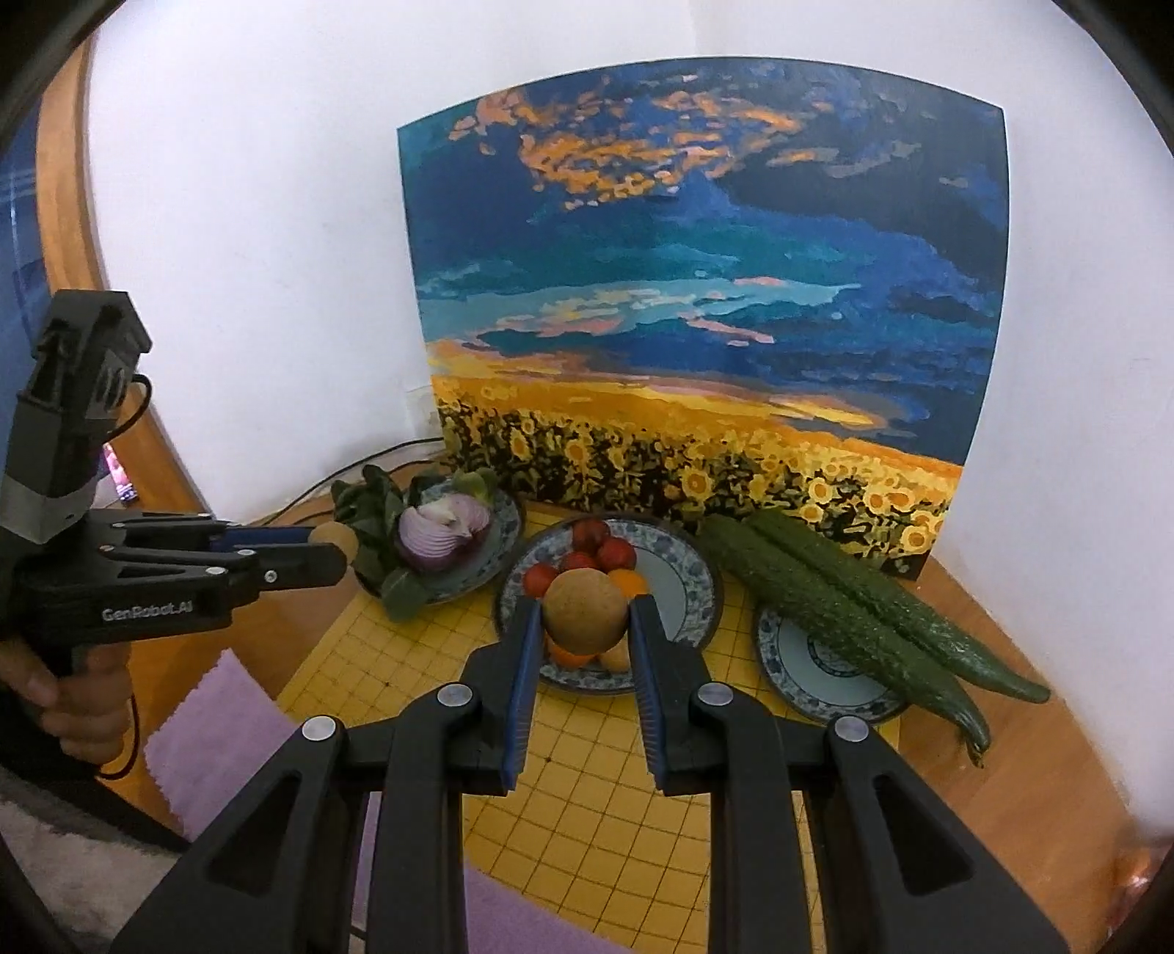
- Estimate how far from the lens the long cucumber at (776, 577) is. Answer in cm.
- It's 28.9 centimetres away.
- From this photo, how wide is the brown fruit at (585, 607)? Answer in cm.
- I'd say 2.3 centimetres.
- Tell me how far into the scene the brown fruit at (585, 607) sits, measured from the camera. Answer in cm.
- It's 11.2 centimetres away.
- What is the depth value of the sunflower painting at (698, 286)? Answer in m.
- About 0.286 metres.
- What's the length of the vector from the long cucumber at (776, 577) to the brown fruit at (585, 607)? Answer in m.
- Estimated: 0.222 metres.
